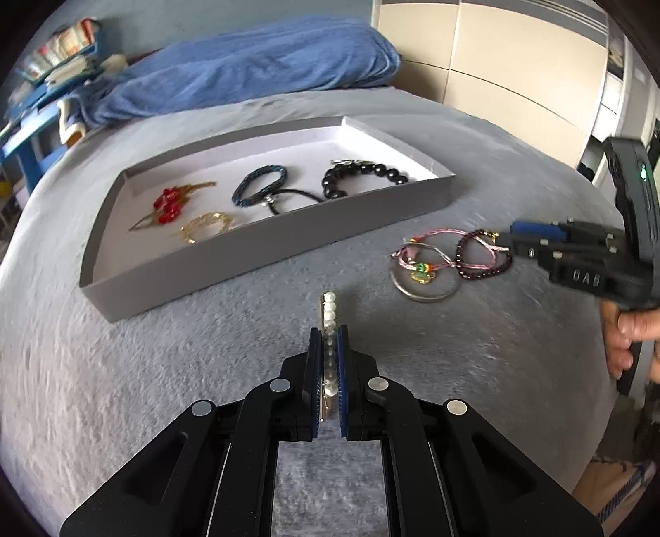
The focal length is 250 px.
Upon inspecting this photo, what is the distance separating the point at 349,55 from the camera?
72.3 centimetres

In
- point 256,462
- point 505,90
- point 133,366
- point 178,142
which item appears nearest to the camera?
point 256,462

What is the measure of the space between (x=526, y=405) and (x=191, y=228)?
0.255 meters

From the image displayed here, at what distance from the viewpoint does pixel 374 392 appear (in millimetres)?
72

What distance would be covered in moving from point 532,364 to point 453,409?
104mm

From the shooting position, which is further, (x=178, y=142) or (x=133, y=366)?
(x=178, y=142)

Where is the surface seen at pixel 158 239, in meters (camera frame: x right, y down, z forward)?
(-0.139, -0.024, 0.172)

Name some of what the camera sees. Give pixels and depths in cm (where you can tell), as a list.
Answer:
- black bead bracelet [363, 178]
- blue braided bracelet [260, 186]
- bed [124, 372]: 9.9 cm
- gold chain [205, 222]
- pearl hair clip [329, 314]: 12.7 cm
- grey tray [264, 248]: 14.6 cm

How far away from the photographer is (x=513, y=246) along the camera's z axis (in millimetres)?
171

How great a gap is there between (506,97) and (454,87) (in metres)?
0.364

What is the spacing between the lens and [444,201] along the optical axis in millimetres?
214

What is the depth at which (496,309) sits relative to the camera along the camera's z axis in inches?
5.58

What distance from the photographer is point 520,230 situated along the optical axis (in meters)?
0.186

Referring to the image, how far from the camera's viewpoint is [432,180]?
7.17 inches

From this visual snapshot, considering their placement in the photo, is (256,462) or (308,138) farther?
(308,138)

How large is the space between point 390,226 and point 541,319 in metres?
0.140

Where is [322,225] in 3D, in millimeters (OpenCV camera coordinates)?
(-5, -27, 156)

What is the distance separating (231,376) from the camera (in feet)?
0.357
